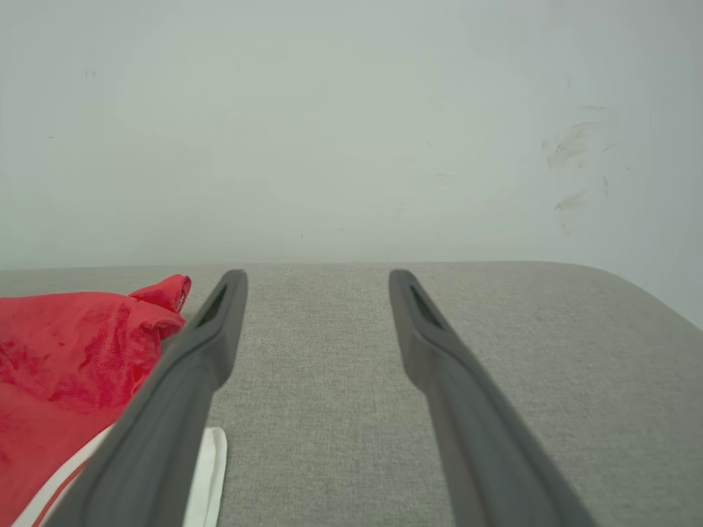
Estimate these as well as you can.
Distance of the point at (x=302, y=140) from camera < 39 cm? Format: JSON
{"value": false}
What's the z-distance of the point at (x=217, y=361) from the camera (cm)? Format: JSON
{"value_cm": 7.9}
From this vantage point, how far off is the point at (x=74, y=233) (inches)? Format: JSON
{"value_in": 24.3}
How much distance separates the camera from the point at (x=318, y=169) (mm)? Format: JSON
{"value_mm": 581}
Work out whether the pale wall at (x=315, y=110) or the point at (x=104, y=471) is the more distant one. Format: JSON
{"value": "pale wall at (x=315, y=110)"}
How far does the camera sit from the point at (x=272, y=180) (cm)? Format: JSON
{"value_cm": 58.6}
